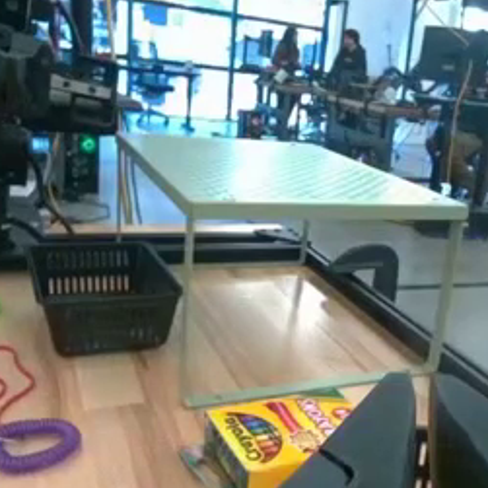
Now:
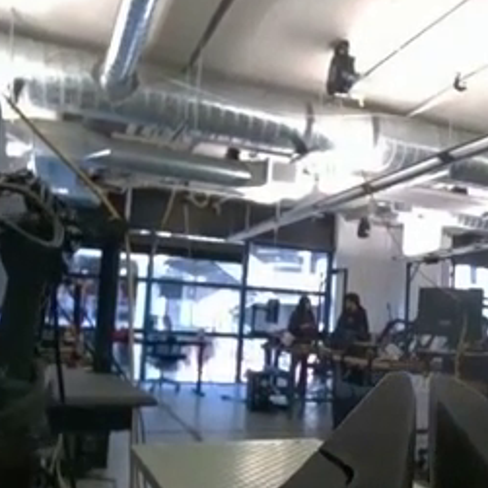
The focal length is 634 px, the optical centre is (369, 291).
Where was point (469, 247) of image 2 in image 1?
out of view
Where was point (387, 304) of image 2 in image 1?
[389, 43]
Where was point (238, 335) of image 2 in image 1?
[228, 68]
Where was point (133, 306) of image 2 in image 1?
[114, 28]
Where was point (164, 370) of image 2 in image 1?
[151, 101]
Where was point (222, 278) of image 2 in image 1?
[211, 3]
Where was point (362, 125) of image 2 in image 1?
out of view
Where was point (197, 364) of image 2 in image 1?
[186, 97]
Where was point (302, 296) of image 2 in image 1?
[297, 28]
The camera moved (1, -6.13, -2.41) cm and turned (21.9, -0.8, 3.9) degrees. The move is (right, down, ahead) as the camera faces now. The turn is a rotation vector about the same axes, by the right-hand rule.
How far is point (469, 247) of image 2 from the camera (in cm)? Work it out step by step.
Same point in image 1: out of view, so can't triangulate
Depth ≈ 505.4 cm
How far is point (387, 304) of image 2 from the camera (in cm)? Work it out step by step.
Same point in image 1: (389, 43)
Lens distortion: small
With the camera's turn undone = (389, 43) rotated by (-21.9, 0.8, -3.9) degrees = (388, 296)
Parallax in y = 296 - 304 = -8 px, too small to triangulate
Depth ≈ 515.2 cm
